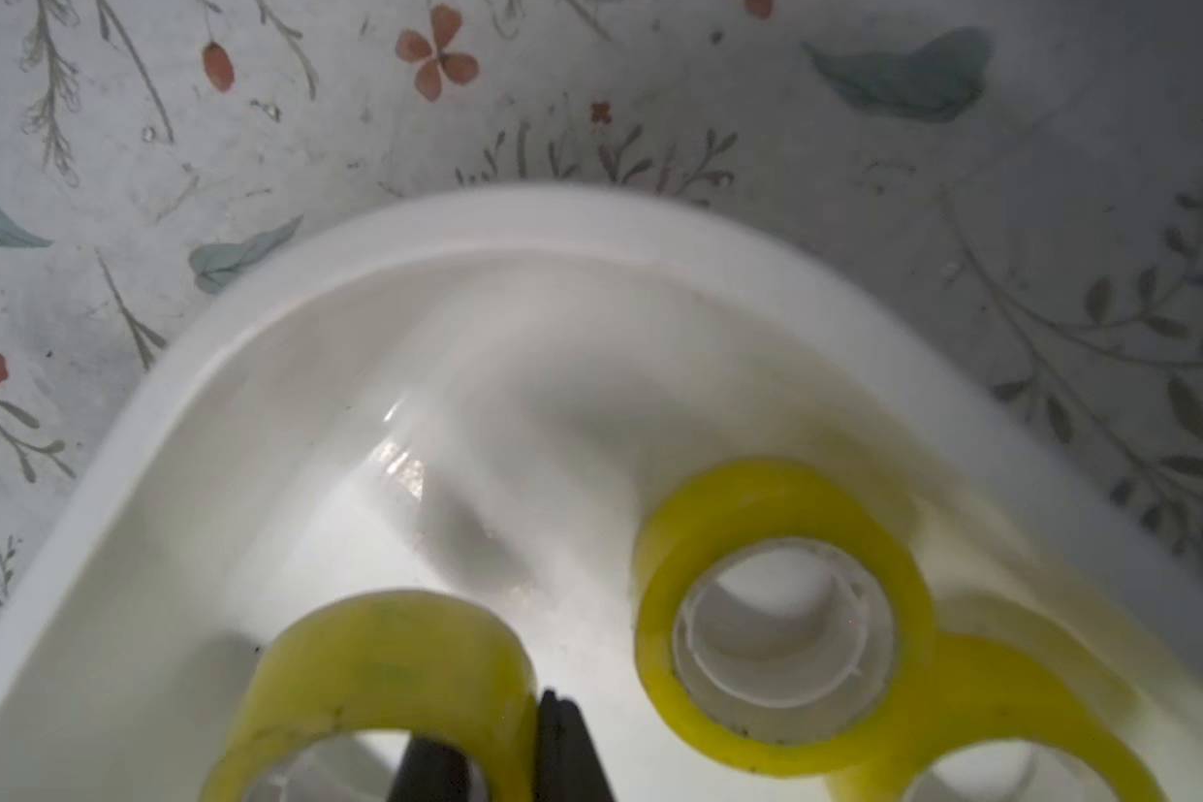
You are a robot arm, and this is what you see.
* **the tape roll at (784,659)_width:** 48 millimetres
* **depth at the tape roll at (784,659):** 123 millimetres
